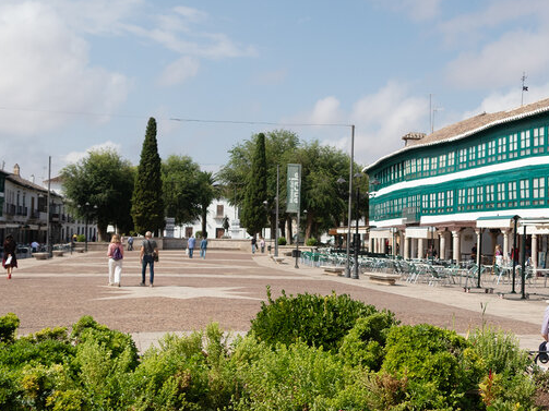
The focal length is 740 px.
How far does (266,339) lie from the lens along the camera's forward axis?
7.42 meters

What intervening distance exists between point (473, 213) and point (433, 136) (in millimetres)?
14092

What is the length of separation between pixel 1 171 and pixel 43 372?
76.6 m

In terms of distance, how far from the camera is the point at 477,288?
26.2 m

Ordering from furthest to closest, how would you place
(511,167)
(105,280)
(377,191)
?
(377,191)
(511,167)
(105,280)

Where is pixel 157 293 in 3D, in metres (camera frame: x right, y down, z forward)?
(-3.14, 2.41, 20.59)

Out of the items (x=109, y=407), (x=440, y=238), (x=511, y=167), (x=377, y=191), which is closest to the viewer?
(x=109, y=407)

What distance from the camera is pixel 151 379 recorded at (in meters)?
5.63

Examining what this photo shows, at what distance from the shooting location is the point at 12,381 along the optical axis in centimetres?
453

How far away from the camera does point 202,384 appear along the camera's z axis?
5859 mm

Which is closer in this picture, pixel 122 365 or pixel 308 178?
pixel 122 365

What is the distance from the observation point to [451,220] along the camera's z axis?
4788 cm

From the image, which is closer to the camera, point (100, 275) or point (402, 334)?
point (402, 334)

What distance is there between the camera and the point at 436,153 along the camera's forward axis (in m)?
52.2

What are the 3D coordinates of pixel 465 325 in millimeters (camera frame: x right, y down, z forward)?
(3649, 2296, 13916)

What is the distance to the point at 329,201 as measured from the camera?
73790 mm

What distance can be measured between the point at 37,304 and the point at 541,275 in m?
28.4

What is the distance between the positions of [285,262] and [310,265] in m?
5.85

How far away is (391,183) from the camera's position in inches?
2501

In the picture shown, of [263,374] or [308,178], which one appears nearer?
[263,374]

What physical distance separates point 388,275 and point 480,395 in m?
22.9

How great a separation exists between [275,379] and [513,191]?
36.7 m

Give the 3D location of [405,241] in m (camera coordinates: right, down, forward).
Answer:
(10.27, 2.82, 57.63)
